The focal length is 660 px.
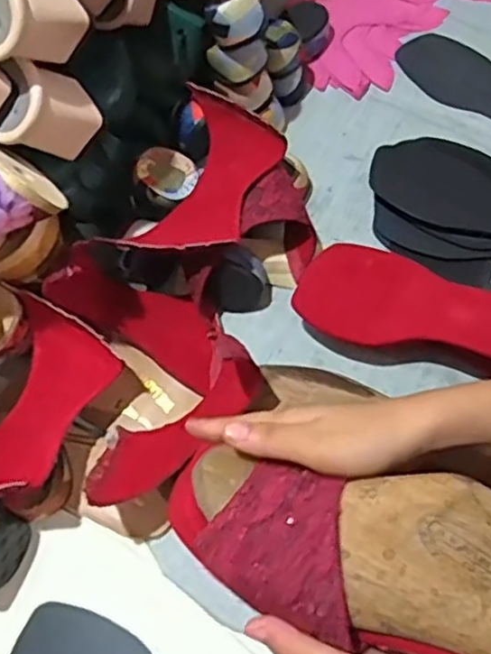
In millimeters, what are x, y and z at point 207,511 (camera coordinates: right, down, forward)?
(-18, 96, 376)

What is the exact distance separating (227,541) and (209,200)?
0.319m

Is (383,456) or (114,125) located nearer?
(383,456)

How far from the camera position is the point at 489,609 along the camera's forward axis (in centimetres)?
33.9

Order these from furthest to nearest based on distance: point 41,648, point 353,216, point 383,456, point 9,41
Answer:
point 353,216 > point 41,648 > point 9,41 > point 383,456

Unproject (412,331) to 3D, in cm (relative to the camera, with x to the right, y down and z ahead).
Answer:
(13.5, 0.3, 52.2)

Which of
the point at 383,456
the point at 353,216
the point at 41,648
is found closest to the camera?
the point at 383,456

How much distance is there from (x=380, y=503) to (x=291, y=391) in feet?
0.683

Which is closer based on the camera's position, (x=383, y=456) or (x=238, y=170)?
(x=383, y=456)

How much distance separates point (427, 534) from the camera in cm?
34.2

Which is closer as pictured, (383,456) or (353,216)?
(383,456)

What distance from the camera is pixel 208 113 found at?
61.0 cm

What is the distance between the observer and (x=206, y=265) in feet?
1.878

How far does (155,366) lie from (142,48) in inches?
11.20

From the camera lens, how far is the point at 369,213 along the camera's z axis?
0.625 metres

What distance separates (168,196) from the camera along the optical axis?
59.7 cm

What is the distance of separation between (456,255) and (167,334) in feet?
0.889

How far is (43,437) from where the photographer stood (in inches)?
21.35

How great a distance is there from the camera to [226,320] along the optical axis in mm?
615

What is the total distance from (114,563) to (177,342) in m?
0.174

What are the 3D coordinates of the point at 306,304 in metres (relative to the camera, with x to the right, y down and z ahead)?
(0.052, -0.021, 0.555)

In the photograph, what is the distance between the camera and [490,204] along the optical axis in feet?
1.939

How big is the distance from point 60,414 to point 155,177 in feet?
0.702
